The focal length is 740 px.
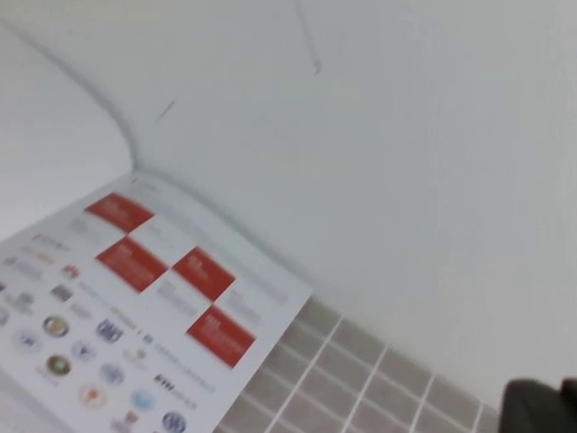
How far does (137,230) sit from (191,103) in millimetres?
131

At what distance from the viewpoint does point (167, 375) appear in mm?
518

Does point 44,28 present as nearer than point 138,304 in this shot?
No

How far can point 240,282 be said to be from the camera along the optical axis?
0.64 meters

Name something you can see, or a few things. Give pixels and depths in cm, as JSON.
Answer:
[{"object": "book", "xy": [115, 293], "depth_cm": 55.1}]

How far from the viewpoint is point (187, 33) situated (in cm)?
64.7

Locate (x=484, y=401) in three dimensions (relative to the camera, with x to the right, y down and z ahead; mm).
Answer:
(176, 167, 679)

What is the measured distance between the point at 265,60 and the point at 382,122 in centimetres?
11.1

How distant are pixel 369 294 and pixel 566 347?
168 millimetres

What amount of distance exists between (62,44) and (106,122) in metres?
0.09

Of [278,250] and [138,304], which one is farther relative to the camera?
[278,250]

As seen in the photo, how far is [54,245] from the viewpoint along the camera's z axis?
56.2 cm

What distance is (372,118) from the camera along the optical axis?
2.004 feet

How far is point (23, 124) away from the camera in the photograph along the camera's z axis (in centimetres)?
62.1

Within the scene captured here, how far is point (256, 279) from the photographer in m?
0.66

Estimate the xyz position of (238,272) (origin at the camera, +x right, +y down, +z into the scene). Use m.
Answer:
(-0.044, 0.049, 0.651)

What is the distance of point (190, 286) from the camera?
1.976 feet
